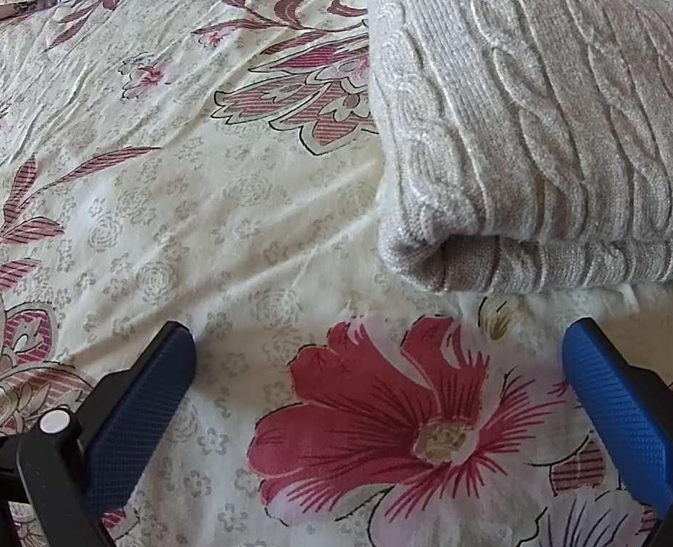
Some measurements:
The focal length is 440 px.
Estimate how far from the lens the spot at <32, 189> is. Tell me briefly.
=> From where the picture was taken, the spot at <32, 189> is about 15.4 cm away.
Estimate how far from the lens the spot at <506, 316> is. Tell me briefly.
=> From where the picture was taken, the spot at <506, 316> is about 11.1 cm away.
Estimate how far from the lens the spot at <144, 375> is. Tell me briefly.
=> From where the picture was taken, the spot at <144, 375> is about 8.8 cm away.
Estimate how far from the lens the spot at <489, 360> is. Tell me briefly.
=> From where the picture was taken, the spot at <489, 360> is about 10.6 cm away.
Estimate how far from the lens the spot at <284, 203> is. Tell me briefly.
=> From where the picture was taken, the spot at <284, 203> is about 13.1 cm away.
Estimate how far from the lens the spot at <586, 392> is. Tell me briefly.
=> From where the picture was taken, the spot at <586, 392> is about 8.7 cm away.
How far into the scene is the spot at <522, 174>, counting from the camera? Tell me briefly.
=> In camera coordinates, the spot at <522, 174> has a depth of 8.6 cm.
